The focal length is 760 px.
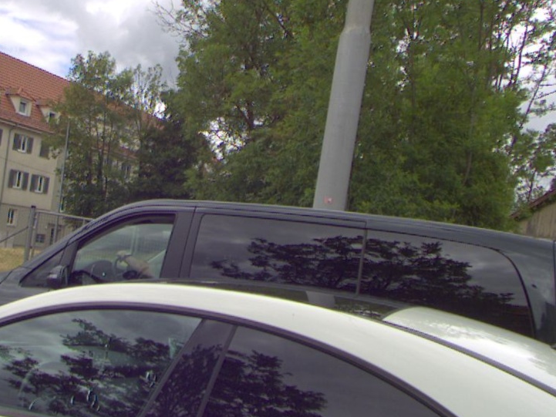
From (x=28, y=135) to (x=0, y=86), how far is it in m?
4.75

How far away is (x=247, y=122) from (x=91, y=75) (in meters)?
19.1

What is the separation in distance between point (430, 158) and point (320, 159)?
5.74ft

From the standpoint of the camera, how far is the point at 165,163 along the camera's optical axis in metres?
45.9

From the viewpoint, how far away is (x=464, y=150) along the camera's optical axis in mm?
11822

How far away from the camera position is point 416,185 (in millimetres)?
12100

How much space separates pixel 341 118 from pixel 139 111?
36165 mm

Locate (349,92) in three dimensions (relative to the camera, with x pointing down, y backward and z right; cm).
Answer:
(-139, -986, 84)

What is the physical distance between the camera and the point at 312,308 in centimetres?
205

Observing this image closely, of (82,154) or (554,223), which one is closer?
(554,223)

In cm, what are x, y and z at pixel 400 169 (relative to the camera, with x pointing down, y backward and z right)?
(-52, -1130, 167)

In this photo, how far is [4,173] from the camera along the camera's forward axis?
57564 mm

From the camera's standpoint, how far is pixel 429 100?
13.3 metres

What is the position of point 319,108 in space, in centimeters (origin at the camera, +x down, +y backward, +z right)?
(-151, -1238, 58)

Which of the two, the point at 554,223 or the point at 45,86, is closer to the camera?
the point at 554,223

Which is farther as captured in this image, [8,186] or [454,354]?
[8,186]

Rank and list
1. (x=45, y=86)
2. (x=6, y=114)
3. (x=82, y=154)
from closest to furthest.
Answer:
(x=82, y=154) → (x=6, y=114) → (x=45, y=86)

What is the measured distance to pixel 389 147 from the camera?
12605 mm

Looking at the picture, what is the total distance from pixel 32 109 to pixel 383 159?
5336 cm

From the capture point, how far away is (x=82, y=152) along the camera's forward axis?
41845 millimetres

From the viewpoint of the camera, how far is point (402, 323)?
2096 mm

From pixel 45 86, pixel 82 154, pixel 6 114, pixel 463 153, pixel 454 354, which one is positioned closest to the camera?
pixel 454 354

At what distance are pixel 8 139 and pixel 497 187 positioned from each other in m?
50.6
